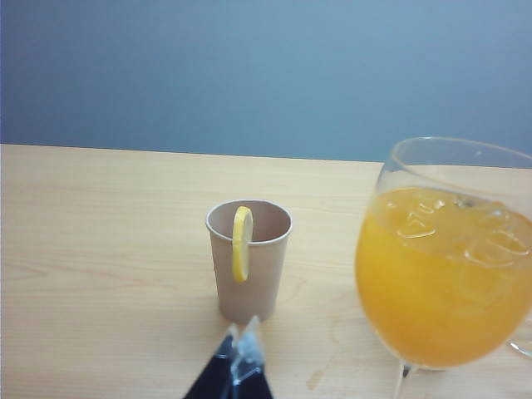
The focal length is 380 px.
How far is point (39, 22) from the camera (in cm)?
62.5
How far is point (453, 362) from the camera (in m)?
0.162
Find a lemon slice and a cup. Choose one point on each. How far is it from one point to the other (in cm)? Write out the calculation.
Lemon slice: at (243, 224), depth ≈ 27.0 cm
Cup: at (252, 297), depth ≈ 31.7 cm
Difference across the image ≈ 6.4 cm
Depth difference = 31.7 - 27.0 = 4.7 cm
Distance = √(difference across the image² + depth difference²) = √(6.4² + 4.7²) = 7.9 cm
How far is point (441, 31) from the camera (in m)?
0.629
